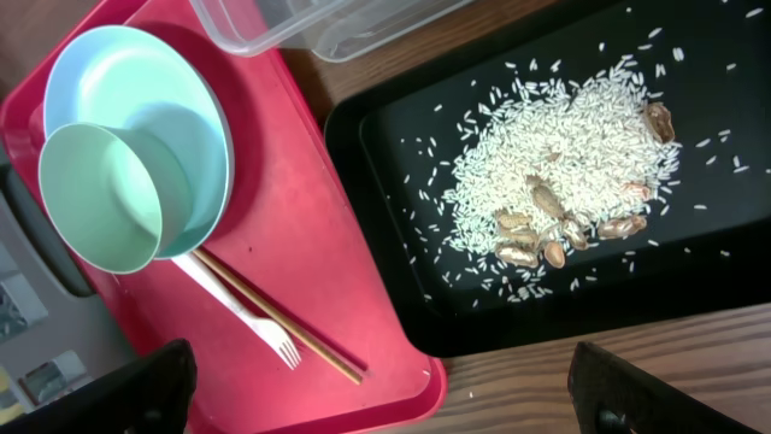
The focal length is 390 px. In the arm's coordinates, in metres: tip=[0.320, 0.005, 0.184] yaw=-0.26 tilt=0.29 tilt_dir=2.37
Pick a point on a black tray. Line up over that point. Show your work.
Black tray: pixel (681, 283)
Spot straight below the gripper: (452, 190)
Offset right in the image ≈ 0.147 m
Offset up in the image ≈ -0.050 m
Image right, in the arm's axes = (cos(yaw), sin(yaw)) = (cos(-0.26), sin(-0.26)) = (0.966, -0.257)
Image up, in the arm's axes = (-sin(yaw), cos(yaw)) = (0.257, 0.966)
Move = offset right · image right + offset up · image up = 0.147 · (0.966, -0.257) + (-0.050) · (0.257, 0.966) = (0.129, -0.086) m
New position = tip + move = (0.320, 0.005) + (0.129, -0.086) = (0.449, -0.081) m
Length of the move = √(0.129² + (-0.086)²) = 0.155 m
Lined up before the move (within 0.02 m)? 0.155 ≥ 0.02, so no
